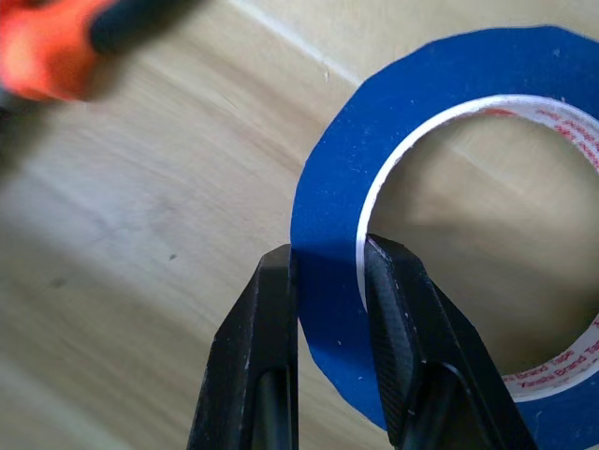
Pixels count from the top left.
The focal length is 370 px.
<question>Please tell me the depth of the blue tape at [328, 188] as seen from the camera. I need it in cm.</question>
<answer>Roughly 9.7 cm</answer>
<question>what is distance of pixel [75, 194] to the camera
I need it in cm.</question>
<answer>Roughly 12.1 cm</answer>
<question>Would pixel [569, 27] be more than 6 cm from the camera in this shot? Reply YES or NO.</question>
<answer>YES</answer>
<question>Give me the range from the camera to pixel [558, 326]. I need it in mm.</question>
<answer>Roughly 113 mm</answer>
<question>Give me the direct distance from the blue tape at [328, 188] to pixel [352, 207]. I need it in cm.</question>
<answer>Roughly 0.8 cm</answer>
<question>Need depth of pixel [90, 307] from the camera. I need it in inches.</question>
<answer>Roughly 4.9 in</answer>
